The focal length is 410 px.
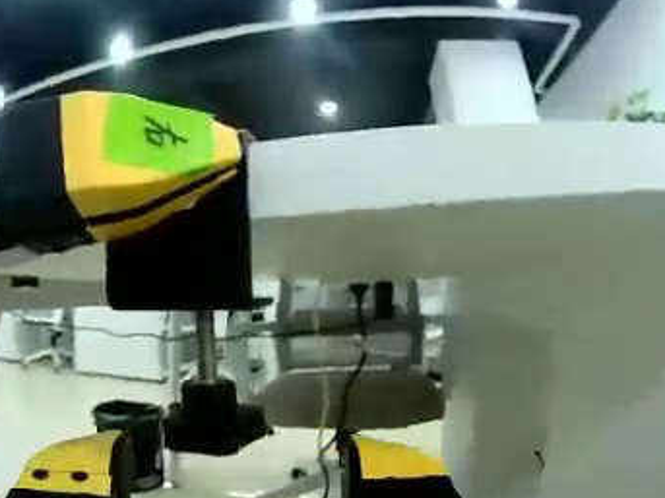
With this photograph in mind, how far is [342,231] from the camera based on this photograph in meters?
0.152

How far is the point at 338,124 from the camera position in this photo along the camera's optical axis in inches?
198.65

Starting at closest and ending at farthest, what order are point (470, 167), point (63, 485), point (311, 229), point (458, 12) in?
1. point (63, 485)
2. point (470, 167)
3. point (311, 229)
4. point (458, 12)

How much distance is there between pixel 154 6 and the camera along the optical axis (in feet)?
8.607

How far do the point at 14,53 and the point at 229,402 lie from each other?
13.508 ft

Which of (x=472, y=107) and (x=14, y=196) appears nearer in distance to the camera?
(x=14, y=196)

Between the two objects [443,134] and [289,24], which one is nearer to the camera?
[443,134]

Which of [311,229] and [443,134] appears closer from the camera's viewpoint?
[443,134]

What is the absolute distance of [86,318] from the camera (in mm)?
2635

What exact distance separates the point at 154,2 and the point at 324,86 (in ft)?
6.704

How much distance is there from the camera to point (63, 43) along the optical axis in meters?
2.691

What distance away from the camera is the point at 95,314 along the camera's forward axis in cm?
264.3

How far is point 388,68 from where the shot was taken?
3918mm

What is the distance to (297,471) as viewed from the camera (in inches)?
53.43

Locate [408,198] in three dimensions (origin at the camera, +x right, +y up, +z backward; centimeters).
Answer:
(2.2, 1.4, -11.5)

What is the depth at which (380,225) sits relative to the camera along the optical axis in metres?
0.143

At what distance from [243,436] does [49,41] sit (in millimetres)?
3918

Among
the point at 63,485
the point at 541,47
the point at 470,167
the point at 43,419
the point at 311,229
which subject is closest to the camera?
the point at 63,485

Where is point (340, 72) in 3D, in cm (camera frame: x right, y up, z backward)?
(14.0, 179.3, -393.9)

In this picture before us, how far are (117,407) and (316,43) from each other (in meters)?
3.353

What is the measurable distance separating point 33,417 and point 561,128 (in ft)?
7.985

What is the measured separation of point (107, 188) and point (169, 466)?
1.524 metres

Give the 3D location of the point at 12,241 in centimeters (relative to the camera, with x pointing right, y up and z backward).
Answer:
(-7.8, 0.2, -7.9)
